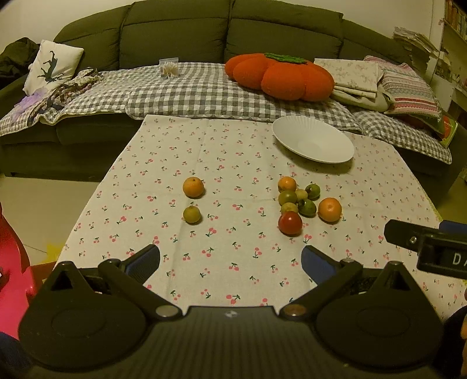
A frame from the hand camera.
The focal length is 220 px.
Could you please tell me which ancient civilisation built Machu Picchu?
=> Machu Picchu was built by the Inca civilisation.
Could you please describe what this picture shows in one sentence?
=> Several small round fruit-like items and an empty dish sit on a patterned tablecloth in front of a sofa with cushions, with black gripper parts in the foreground.
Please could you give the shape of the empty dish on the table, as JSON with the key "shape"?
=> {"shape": "oval"}
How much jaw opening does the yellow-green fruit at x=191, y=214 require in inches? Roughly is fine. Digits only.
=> 1
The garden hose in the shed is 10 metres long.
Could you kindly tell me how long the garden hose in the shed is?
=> The garden hose is 10 metres long.
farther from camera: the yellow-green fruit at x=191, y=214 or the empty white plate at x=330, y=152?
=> empty white plate
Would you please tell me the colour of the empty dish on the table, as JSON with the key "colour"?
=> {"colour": "white"}
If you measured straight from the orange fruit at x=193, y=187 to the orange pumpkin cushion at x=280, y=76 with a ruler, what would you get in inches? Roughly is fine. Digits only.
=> 16
